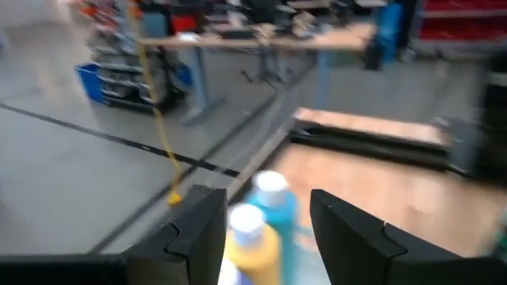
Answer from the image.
Estimate how far the yellow bottle near (x=256, y=254) sits to the left or right of the gripper tips. (Unit: mm)
left by 2mm

How far does the yellow bottle near (x=256, y=254) lie from the point of view of this shot in mm?
211mm

In the gripper frame, how far must I translate up or down so I'm aligned with the yellow bottle near (x=256, y=254) in mm?
down by 88mm

